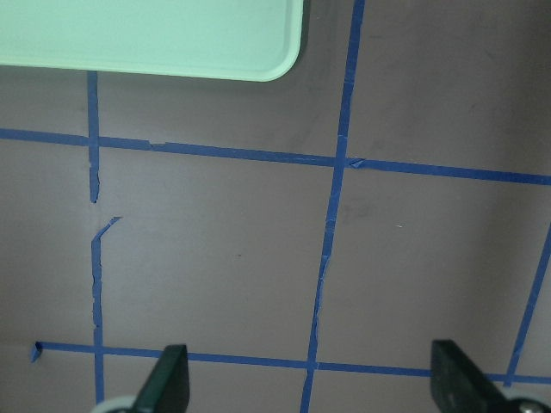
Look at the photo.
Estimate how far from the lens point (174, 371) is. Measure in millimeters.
127

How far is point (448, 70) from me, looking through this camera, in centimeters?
37.8

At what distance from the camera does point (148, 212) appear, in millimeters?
411

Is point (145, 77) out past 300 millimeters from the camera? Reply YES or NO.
YES.

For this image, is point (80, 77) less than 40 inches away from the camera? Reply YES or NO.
YES.

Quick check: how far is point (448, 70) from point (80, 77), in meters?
0.347

